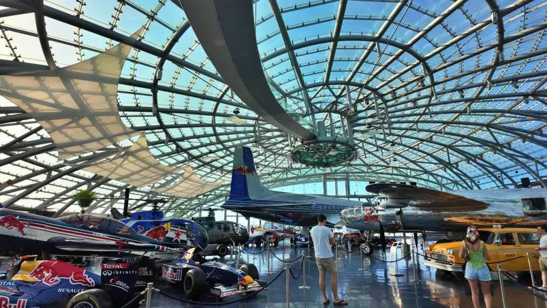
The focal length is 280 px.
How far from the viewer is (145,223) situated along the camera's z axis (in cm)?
1599

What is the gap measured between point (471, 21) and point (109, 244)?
22.9m

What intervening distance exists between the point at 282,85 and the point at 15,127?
2376 centimetres

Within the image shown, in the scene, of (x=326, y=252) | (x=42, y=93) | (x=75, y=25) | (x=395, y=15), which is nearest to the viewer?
(x=326, y=252)

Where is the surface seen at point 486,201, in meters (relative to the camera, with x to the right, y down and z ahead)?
(11.86, 2.66, 15.39)

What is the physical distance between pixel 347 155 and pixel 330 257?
22.8 metres

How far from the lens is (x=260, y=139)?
35.0 meters

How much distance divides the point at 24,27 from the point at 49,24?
1.24 m

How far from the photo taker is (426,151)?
4616cm

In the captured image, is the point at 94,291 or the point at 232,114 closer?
the point at 94,291

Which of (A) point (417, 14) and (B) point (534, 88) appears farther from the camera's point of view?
(B) point (534, 88)

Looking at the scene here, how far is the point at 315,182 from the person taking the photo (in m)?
64.9

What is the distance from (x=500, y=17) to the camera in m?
16.3

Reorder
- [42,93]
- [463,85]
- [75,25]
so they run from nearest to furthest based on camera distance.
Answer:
[42,93]
[75,25]
[463,85]

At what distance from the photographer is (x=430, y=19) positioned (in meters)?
17.4

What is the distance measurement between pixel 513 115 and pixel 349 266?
31554mm

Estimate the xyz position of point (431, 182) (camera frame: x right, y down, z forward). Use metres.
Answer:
(33.80, 6.01, 59.12)

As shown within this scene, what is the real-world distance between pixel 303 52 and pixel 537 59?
19198 mm

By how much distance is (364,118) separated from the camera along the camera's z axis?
30.9 metres

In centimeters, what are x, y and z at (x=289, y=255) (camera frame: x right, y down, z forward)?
(124, 774, 2100)

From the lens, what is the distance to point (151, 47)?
17156mm

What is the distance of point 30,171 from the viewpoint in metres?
31.4

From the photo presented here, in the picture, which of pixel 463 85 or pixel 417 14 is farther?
pixel 463 85
